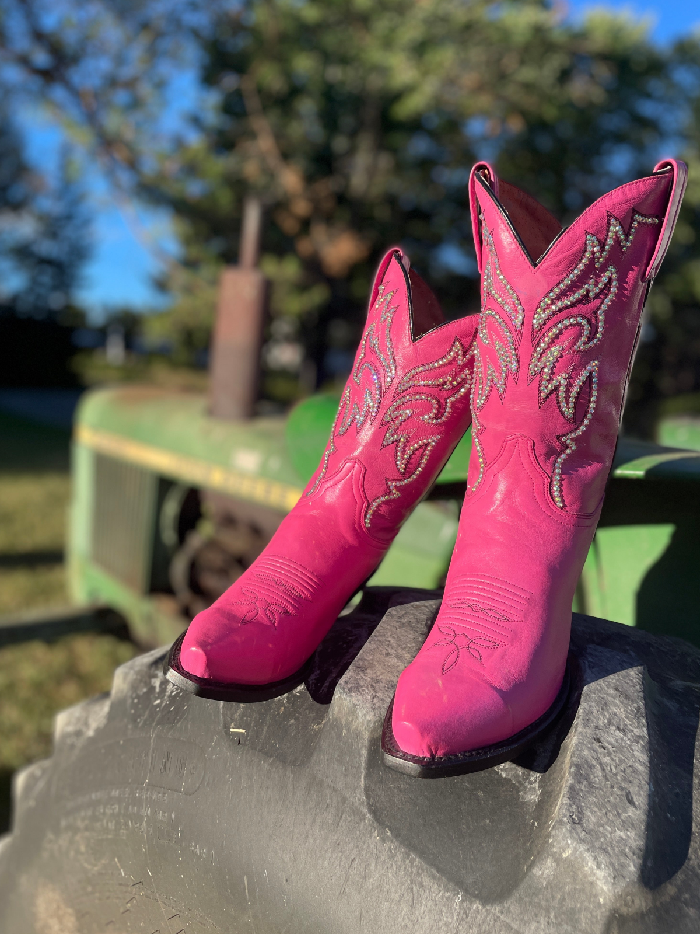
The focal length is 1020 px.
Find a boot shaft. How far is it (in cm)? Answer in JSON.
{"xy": [563, 323], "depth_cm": 65.0}
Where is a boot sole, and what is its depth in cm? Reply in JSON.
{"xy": [469, 756], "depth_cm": 56.9}
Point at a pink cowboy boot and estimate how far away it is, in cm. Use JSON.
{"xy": [532, 464], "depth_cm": 65.9}
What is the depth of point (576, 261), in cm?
64.2
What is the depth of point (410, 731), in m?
0.564
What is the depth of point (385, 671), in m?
0.656
